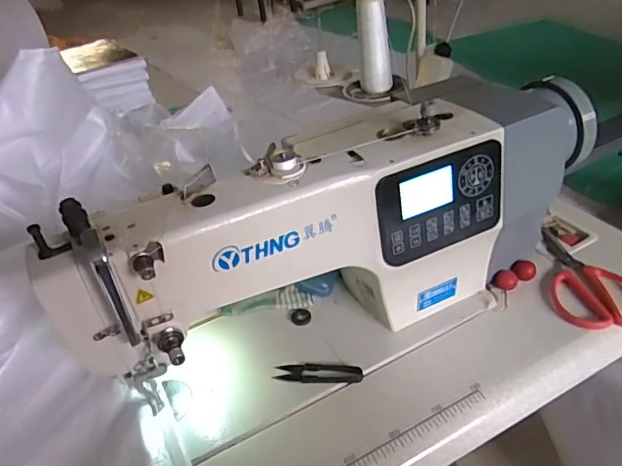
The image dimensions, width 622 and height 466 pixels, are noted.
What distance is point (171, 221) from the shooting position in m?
0.43

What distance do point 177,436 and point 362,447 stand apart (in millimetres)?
190

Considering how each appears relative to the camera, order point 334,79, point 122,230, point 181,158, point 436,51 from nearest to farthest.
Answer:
point 122,230, point 436,51, point 334,79, point 181,158

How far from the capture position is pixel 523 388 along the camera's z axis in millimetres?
544

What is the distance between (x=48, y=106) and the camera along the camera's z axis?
89.6 cm

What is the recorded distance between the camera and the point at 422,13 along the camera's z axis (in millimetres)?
824

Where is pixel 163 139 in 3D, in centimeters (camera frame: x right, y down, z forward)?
(-42.9, -27.1, 148.6)

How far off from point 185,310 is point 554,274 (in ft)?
1.54

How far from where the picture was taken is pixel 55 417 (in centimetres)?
55.8

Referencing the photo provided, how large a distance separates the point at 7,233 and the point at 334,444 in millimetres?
674

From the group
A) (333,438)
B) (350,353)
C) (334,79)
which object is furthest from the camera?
(334,79)

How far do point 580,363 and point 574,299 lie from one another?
8.7cm

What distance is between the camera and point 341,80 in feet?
3.36

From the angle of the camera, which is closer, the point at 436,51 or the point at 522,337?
the point at 522,337

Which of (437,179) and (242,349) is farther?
(242,349)

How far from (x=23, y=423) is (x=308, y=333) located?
0.32 meters

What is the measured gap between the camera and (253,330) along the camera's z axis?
63.6cm

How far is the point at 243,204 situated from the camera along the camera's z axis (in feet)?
1.50

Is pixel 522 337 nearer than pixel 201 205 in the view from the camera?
No

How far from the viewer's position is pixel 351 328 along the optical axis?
0.62 metres

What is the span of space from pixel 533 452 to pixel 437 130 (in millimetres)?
1026

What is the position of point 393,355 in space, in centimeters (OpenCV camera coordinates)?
(9.4, 13.9, 58.0)

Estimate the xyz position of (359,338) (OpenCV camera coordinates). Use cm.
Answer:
(5.8, 12.6, 60.9)
